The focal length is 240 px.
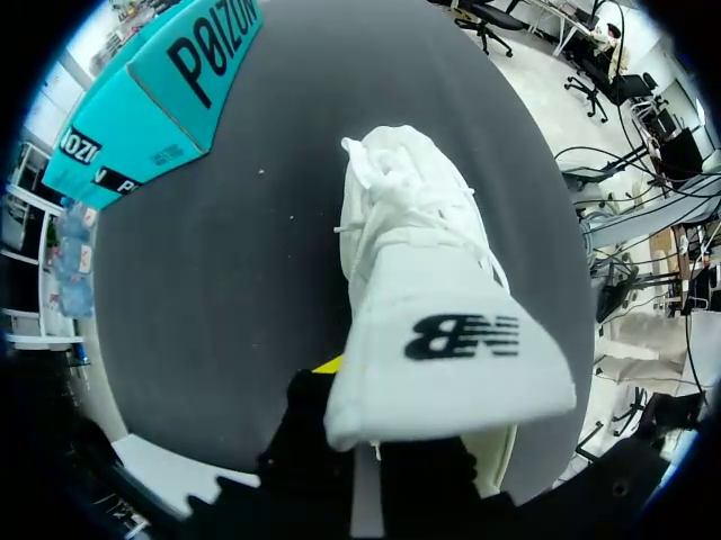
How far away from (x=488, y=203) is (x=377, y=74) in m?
0.203

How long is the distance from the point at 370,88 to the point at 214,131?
190 millimetres

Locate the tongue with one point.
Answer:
(451, 349)

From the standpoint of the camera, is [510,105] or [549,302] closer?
[549,302]

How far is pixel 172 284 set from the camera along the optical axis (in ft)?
0.601

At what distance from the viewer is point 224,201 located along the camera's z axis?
0.196m

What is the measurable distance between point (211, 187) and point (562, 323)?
400mm

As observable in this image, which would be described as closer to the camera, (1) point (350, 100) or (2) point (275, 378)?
(2) point (275, 378)

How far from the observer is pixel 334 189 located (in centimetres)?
19.7

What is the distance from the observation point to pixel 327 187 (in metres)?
0.198

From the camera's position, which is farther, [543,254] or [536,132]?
[536,132]

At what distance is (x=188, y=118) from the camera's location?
0.508 feet

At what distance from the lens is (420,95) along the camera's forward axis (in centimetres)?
21.8

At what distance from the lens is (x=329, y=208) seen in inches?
7.68

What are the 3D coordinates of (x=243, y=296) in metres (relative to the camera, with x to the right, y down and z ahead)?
(-0.105, 0.028, 0.184)

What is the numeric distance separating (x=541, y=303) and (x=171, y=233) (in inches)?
15.40

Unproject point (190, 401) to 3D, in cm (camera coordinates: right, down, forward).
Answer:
(-18.4, 14.4, 16.6)

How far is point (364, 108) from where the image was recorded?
212 millimetres

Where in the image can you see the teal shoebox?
(148,90)
